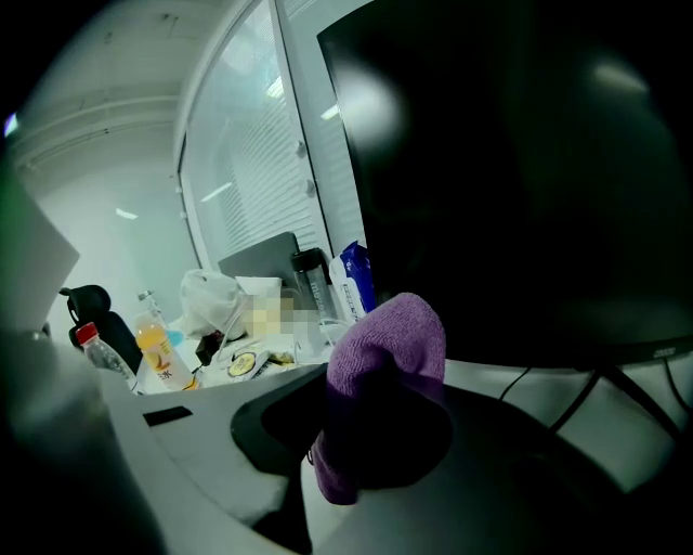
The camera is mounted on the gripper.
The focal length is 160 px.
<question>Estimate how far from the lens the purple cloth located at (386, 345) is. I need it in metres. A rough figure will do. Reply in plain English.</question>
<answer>Relative to the camera, the purple cloth located at (386, 345) sits at a depth of 0.08 metres.</answer>
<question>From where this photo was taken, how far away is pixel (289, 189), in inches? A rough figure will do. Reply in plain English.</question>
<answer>Pixel (289, 189) lies at roughly 14 inches from the camera.</answer>
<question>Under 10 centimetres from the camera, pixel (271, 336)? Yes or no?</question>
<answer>No.</answer>
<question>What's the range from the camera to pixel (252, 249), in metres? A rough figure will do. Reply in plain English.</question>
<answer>In camera coordinates, pixel (252, 249) has a depth of 0.52 metres.</answer>
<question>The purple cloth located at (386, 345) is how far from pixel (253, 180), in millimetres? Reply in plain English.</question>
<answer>Measured point to point, pixel (253, 180) and the purple cloth located at (386, 345) are 603 millimetres apart.</answer>
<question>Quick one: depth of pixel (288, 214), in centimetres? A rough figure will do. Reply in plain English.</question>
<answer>From the lens, pixel (288, 214) is about 40 centimetres away.</answer>
